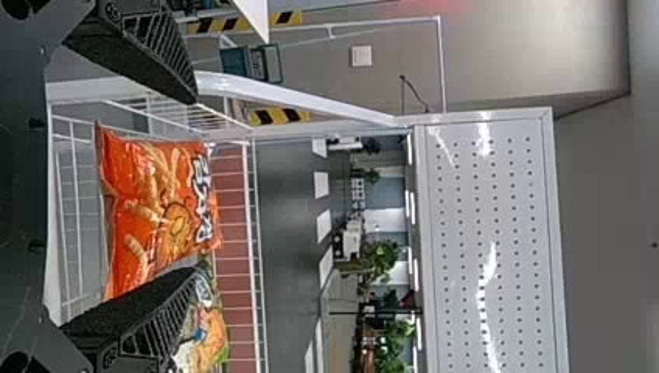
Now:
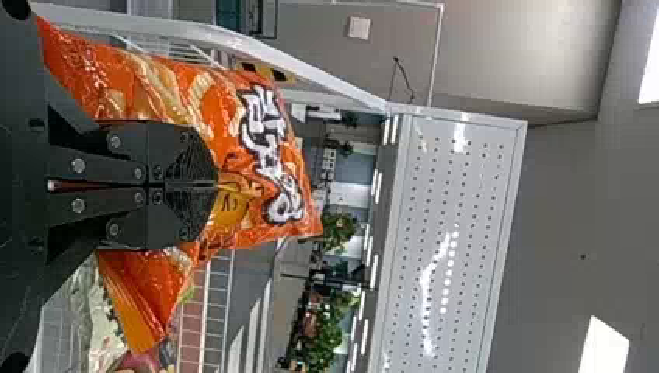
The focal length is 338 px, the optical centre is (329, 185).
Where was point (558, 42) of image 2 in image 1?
[568, 26]
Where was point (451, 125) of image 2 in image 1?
[467, 126]
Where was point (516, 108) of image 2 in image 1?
[539, 100]
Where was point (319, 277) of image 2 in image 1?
[369, 310]
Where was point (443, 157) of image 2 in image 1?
[466, 162]
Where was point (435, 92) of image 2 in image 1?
[450, 101]
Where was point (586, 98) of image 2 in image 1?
[613, 76]
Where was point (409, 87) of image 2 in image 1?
[421, 101]
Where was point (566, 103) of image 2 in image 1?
[592, 85]
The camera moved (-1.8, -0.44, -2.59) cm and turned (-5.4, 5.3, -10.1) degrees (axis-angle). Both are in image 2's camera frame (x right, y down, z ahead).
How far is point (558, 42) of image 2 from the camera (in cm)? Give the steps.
In image 1: (568, 26)
Lens distortion: small
Without the rotation = (568, 26) rotated by (5.4, -5.3, 10.1) degrees = (559, 39)
Shift in y = 39 - 42 = -3 px, too small to triangulate
Depth ≈ 201.3 cm
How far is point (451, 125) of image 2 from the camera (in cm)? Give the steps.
In image 1: (467, 126)
Lens distortion: small
Without the rotation = (467, 126) rotated by (5.4, -5.3, 10.1) degrees = (445, 118)
Shift in y = 118 - 125 = -7 px, too small to triangulate
Depth ≈ 51.7 cm
